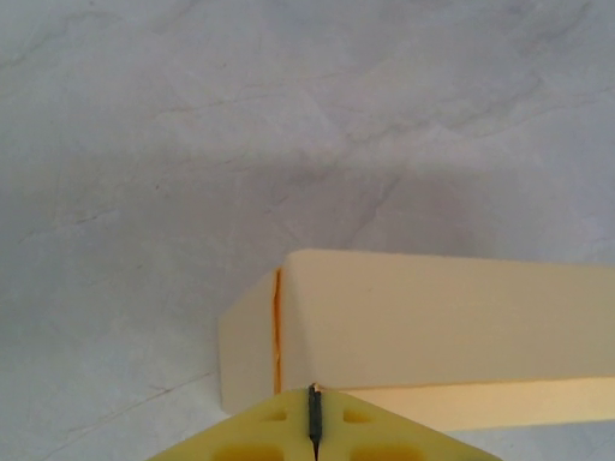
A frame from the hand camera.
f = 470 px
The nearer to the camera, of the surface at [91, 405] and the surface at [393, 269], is the surface at [393, 269].
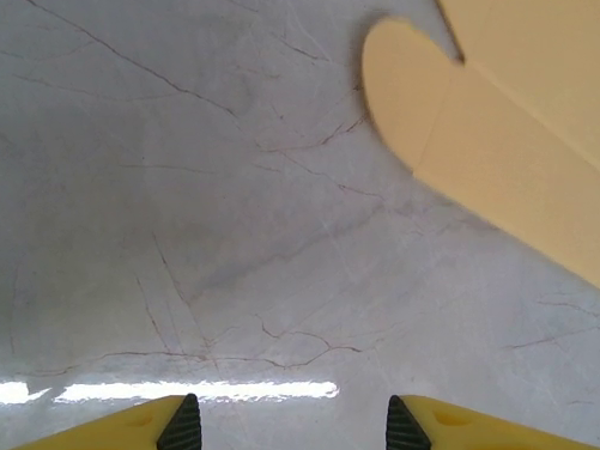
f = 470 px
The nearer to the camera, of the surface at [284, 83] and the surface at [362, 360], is the surface at [284, 83].
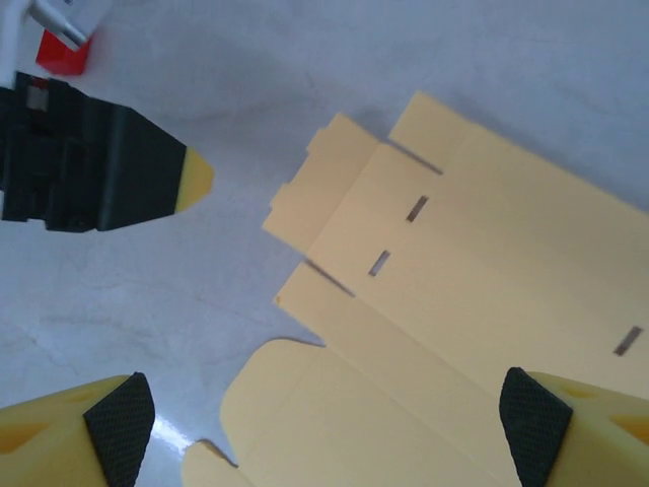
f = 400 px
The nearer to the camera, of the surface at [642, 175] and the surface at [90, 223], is the surface at [90, 223].
